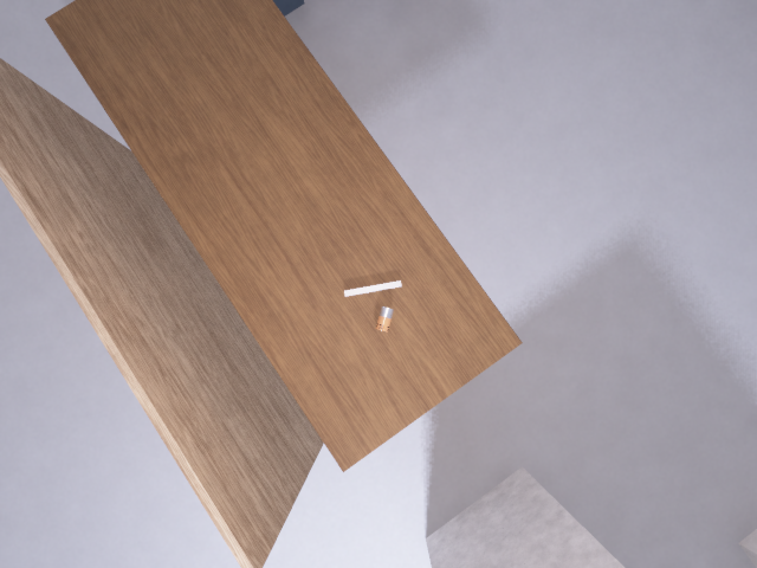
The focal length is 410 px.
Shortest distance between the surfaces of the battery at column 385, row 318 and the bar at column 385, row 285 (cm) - 4 cm
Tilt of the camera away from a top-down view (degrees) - 6 degrees
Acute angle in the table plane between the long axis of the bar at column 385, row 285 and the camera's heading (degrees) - 82 degrees
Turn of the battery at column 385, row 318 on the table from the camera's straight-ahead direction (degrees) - 19 degrees
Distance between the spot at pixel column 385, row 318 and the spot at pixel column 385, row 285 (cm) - 9 cm
